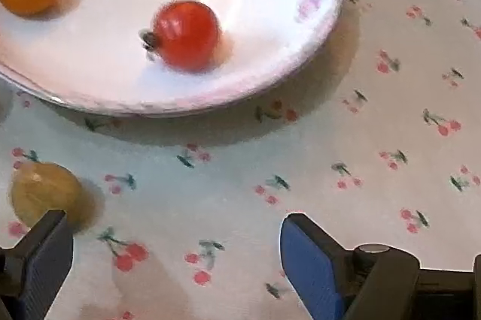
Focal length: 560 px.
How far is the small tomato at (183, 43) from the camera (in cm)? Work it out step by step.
Real span ≈ 3.0 cm
Edge pixels: (168, 67), (208, 6)
Span in the image = sqrt((208 - 168)^2 + (67 - 6)^2) = 73 px
Distance from the camera = focal length * real span / span in the image = 560 * 3.0 / 73 = 23.0 cm
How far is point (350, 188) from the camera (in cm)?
21.3
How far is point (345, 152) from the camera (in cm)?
22.4
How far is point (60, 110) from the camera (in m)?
0.230
